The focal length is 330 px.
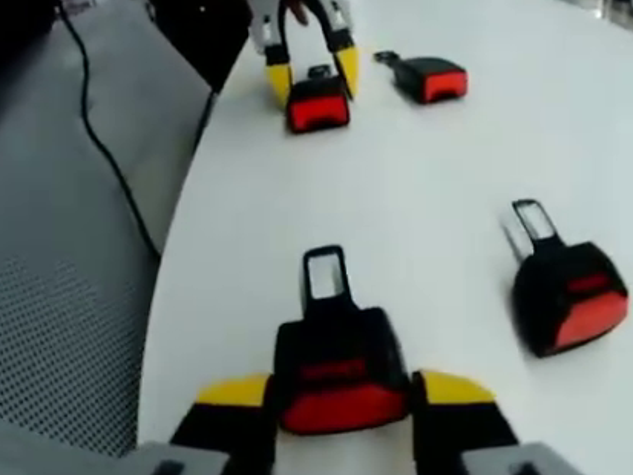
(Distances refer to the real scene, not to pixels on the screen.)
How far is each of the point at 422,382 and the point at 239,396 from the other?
60mm

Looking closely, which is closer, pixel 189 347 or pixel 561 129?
pixel 189 347

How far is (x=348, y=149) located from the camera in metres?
0.233

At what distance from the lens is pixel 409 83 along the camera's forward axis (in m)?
0.263

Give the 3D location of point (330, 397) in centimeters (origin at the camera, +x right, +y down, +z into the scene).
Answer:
(0.4, 5.5, 10.1)

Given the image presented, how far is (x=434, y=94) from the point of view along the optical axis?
249 millimetres

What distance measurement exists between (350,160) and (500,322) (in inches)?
5.82

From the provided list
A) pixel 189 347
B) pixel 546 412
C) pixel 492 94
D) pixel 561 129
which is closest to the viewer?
pixel 546 412

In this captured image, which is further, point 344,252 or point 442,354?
point 344,252

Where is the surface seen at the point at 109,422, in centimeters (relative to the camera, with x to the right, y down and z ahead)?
(-10.7, 9.4, 12.1)

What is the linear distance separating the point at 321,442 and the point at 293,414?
2.5 centimetres

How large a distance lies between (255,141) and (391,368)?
22.2 centimetres

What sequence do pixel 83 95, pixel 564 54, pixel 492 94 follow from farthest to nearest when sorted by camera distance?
pixel 564 54 > pixel 492 94 > pixel 83 95

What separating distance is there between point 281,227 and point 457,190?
11.1 centimetres

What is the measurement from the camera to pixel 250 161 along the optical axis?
9.76 inches

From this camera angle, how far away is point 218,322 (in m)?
0.158

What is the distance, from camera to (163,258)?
0.197 m

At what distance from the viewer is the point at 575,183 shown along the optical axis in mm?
170

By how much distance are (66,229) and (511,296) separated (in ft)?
0.790

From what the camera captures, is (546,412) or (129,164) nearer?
(546,412)

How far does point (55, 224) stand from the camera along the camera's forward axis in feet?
0.457

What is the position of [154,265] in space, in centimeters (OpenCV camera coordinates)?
(-11.5, 2.0, 20.9)

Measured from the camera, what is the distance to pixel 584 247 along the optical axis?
113 mm
